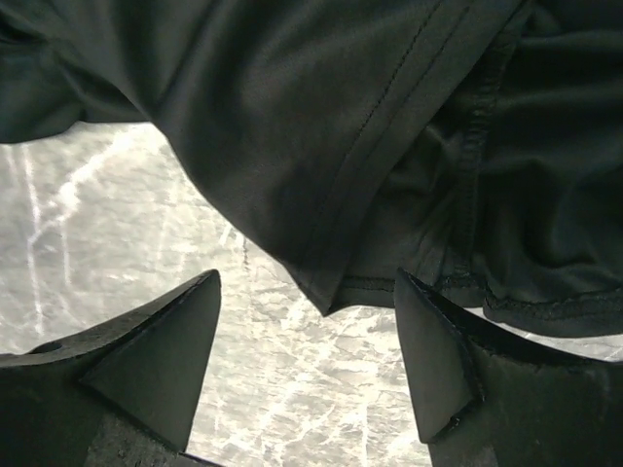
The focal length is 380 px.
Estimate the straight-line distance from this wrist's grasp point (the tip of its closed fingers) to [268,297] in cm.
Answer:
7.7

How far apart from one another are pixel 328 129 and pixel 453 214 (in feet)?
0.202

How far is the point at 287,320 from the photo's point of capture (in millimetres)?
225

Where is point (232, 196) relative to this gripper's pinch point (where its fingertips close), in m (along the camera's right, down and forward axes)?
(-0.033, -0.034, 0.021)

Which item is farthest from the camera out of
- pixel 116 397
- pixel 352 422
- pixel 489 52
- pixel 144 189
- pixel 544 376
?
pixel 352 422

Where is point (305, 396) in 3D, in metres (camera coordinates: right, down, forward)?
(-0.010, 0.111, 0.257)

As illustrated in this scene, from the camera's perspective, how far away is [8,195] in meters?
0.240

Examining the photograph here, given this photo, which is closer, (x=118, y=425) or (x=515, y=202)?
(x=118, y=425)

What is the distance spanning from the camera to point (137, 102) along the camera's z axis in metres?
0.158

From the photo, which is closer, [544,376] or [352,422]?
[544,376]

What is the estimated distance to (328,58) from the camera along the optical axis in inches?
5.18

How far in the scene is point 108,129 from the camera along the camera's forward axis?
192 mm

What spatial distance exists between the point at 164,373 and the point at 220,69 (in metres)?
0.106

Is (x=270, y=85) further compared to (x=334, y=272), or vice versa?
(x=334, y=272)

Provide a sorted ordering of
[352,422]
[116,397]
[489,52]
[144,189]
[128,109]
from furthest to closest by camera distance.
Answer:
[352,422] → [144,189] → [128,109] → [489,52] → [116,397]

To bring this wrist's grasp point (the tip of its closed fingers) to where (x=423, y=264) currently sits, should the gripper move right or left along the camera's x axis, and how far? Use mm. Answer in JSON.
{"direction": "right", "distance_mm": 53}

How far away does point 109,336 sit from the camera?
84mm

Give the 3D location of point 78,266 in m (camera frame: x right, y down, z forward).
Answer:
(-0.163, 0.023, 0.256)

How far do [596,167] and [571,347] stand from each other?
0.304ft

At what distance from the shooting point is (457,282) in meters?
0.173

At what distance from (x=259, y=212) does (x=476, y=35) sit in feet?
0.348

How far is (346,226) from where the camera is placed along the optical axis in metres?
0.169

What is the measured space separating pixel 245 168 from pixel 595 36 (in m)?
0.130

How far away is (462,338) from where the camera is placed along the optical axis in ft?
0.272

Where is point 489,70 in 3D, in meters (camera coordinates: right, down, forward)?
(0.057, -0.054, 0.128)

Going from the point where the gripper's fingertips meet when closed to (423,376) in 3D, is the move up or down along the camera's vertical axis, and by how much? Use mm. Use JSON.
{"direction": "down", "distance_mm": 21}

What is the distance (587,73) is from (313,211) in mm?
109
